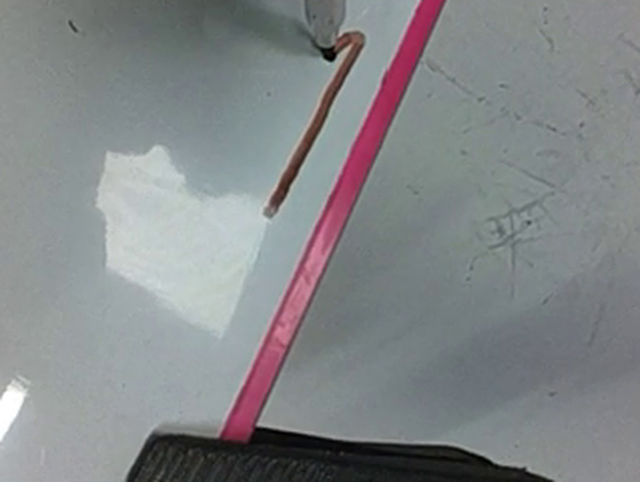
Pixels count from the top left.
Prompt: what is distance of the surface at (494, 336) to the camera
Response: around 0.427 metres

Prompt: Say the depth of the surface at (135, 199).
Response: around 0.131 metres

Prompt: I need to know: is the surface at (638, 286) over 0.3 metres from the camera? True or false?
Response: true

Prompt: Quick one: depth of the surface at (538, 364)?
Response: around 0.443 metres

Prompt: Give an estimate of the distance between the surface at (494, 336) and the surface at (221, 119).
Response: around 0.329 metres

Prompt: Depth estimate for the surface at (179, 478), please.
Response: around 0.124 metres

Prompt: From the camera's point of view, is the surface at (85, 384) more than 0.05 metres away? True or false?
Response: true

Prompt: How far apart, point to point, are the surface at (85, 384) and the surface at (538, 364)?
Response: around 0.375 metres

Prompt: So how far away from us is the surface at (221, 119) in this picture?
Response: around 0.138 metres

